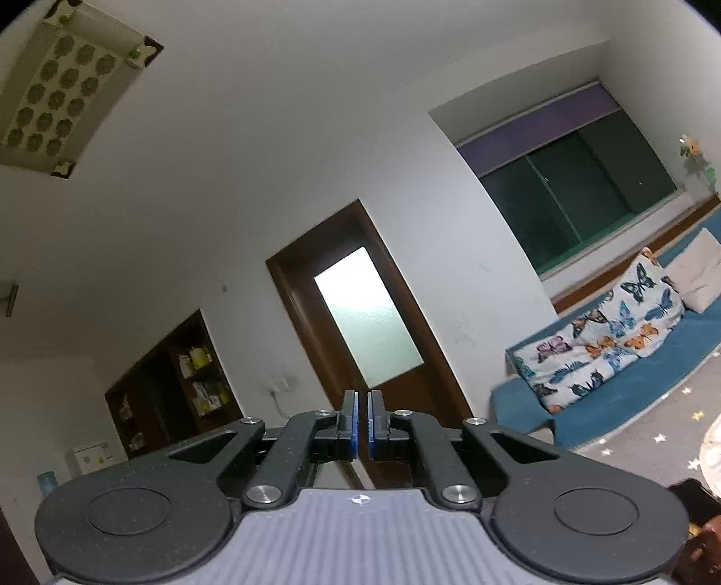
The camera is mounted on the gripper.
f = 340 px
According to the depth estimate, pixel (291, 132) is 1.94 m from the camera.
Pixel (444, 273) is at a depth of 2.07 m.
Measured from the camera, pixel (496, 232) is 1.96 m away.
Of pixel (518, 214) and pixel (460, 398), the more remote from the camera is pixel (518, 214).
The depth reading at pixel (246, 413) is 2.58 m.
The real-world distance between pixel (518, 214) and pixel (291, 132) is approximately 1.92 m.
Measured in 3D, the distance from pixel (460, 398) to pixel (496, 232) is 1.08 m.
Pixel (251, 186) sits 2.25 m from the camera.
